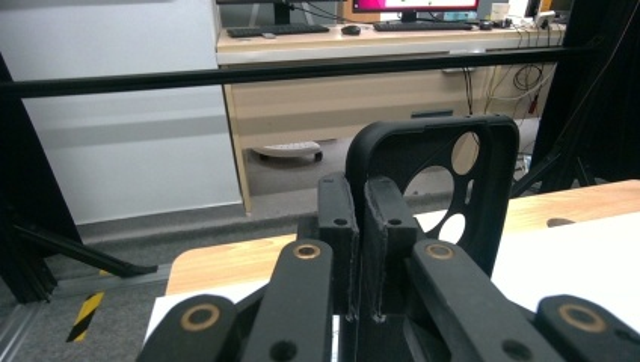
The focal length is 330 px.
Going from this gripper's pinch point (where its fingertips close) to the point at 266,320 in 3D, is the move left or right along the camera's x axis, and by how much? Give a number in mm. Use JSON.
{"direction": "left", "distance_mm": 18}

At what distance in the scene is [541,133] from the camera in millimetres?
1393

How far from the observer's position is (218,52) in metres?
1.169

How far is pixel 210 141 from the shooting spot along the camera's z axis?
1323mm

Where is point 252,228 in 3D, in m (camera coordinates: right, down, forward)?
(-0.303, 0.213, 1.458)

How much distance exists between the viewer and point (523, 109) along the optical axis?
1595 millimetres

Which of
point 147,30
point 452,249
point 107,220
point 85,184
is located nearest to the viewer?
point 452,249

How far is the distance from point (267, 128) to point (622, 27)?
51.48 inches

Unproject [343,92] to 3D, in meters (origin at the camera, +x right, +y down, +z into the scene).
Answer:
(0.094, -0.370, 1.378)

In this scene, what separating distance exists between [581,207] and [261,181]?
1.492 meters

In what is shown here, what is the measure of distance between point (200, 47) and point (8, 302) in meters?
1.113

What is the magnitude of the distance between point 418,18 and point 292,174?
1.061 meters

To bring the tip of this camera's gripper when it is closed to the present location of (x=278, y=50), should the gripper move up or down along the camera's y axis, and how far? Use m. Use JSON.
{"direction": "up", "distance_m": 0.486}

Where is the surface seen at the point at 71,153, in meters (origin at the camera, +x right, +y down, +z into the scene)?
(-0.943, -0.104, 1.228)

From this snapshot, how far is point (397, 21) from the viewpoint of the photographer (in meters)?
1.639

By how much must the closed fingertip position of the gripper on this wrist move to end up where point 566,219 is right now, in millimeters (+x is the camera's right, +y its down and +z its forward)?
(361, 51, 376)

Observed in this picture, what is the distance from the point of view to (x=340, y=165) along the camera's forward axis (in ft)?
6.379

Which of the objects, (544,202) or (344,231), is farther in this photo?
(544,202)

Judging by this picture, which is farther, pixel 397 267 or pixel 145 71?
pixel 145 71

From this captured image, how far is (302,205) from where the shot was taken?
1.604 meters

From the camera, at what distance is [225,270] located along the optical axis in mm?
412

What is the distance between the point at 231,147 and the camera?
1.367 m

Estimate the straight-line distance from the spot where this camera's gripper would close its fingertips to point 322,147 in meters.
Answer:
2.060

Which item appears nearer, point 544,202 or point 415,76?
point 544,202

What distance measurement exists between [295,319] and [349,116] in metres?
1.428

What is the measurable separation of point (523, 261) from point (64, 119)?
1437 mm

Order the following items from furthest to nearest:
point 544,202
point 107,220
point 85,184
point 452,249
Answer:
point 107,220 > point 85,184 > point 544,202 > point 452,249
